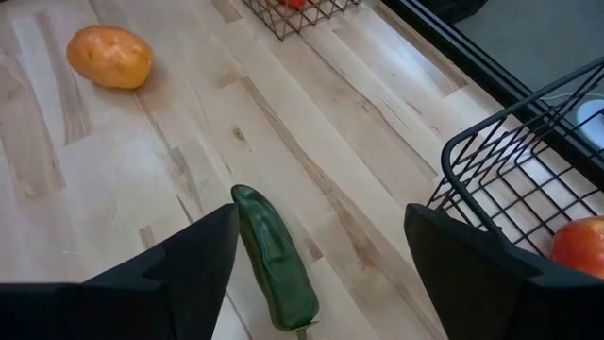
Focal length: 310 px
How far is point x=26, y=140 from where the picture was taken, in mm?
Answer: I'd say 322 millimetres.
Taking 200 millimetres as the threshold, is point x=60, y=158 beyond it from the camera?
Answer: yes
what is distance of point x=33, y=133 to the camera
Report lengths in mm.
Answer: That's 326 millimetres.
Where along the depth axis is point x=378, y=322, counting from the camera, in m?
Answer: It's roughly 0.249 metres from the lens.
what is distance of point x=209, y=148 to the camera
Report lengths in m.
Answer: Looks like 0.321 metres.
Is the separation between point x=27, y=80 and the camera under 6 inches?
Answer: no
